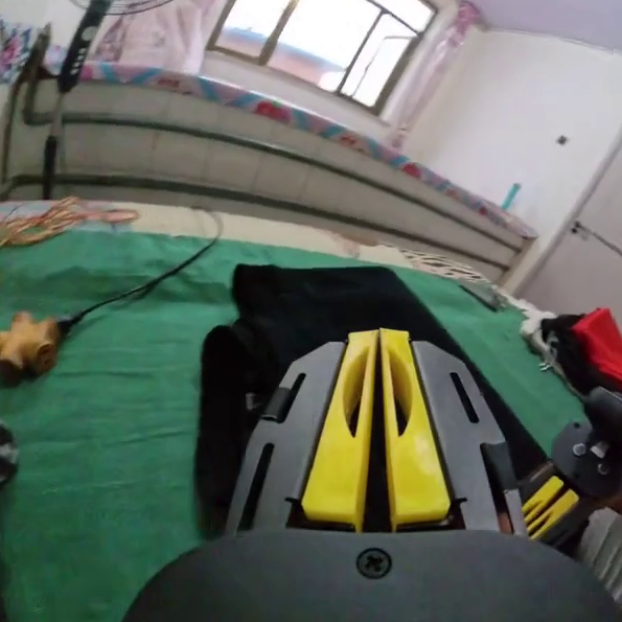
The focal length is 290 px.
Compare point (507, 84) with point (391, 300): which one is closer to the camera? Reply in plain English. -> Measured from the camera, the closer of point (507, 84) and point (391, 300) is point (391, 300).
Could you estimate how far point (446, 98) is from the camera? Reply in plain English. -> The z-distance from the camera to point (446, 98) is 3.11 m.
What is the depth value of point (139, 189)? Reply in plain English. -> The camera depth at point (139, 189) is 1.11 m.
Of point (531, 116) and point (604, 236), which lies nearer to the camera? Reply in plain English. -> Between point (531, 116) and point (604, 236), the one closer to the camera is point (604, 236).
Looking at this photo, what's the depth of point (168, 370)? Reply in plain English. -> Relative to the camera, point (168, 370) sits at a depth of 0.35 m.
